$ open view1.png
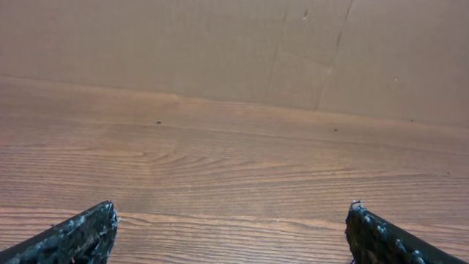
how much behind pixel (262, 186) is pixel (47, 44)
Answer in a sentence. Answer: The depth of pixel (47, 44) exceeds that of pixel (262, 186) by 16.8cm.
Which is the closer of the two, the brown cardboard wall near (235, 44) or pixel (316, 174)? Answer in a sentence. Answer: In the depth comparison of the brown cardboard wall near (235, 44) and pixel (316, 174), the closer one is pixel (316, 174).
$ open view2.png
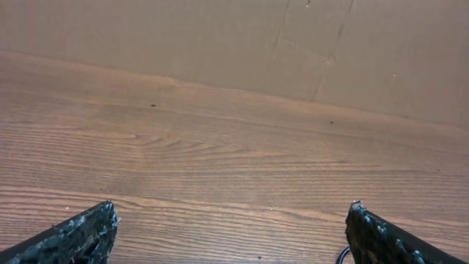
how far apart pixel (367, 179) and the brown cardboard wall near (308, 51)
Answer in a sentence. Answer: Pixel (367, 179) and the brown cardboard wall near (308, 51) are 33.2cm apart.
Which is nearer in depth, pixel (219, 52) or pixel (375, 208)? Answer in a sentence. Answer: The nearer to the camera, of pixel (219, 52) and pixel (375, 208), is pixel (375, 208).
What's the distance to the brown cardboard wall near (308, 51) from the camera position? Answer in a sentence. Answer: The brown cardboard wall near (308, 51) is at a depth of 58.1cm.
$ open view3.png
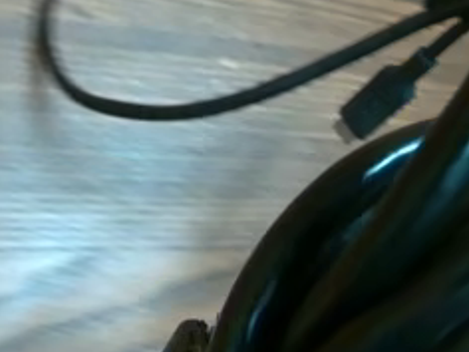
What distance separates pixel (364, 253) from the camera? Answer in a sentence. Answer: In camera coordinates, pixel (364, 253) has a depth of 7.4cm.
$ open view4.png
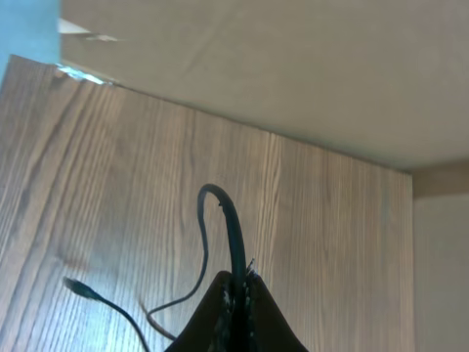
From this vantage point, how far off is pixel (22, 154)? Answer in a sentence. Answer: The estimated depth of pixel (22, 154) from the camera is 40.8cm.
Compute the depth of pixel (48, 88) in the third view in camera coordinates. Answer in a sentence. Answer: Pixel (48, 88) in the third view appears at a camera distance of 24.5cm.
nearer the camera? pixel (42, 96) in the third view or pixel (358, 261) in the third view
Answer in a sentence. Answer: Between pixel (42, 96) in the third view and pixel (358, 261) in the third view, the lens is nearest to pixel (358, 261) in the third view.
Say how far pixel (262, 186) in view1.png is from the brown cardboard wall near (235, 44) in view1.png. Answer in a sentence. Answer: Pixel (262, 186) in view1.png and the brown cardboard wall near (235, 44) in view1.png sit about 35.4cm from each other.
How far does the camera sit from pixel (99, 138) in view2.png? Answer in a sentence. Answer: The range from the camera to pixel (99, 138) in view2.png is 35.3cm.
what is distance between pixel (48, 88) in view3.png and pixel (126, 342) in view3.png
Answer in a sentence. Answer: Between pixel (48, 88) in view3.png and pixel (126, 342) in view3.png, the distance is 9.8cm.
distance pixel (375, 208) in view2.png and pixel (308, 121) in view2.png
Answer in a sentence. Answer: The real-world distance between pixel (375, 208) in view2.png and pixel (308, 121) in view2.png is approximately 23.9cm.
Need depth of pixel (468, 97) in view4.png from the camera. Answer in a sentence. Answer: Along the camera's viewing axis, pixel (468, 97) in view4.png is 41.0cm out.
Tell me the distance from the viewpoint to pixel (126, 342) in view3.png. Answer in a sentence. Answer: Measured from the camera, pixel (126, 342) in view3.png is 23.5cm away.
